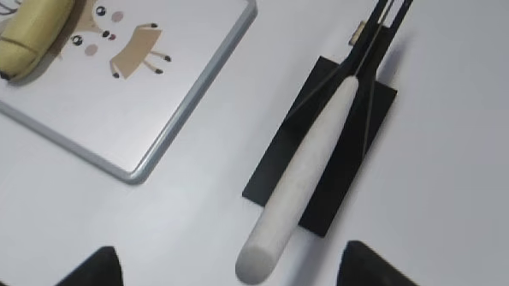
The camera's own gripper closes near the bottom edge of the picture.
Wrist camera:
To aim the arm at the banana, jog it 16.9 cm left and 4.4 cm up.
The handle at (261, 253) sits 8.1 cm from the gripper's fingertips.
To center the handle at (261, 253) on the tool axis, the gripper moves 1.5 cm right and 3.8 cm down.
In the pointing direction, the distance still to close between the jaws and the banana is 29.0 cm.
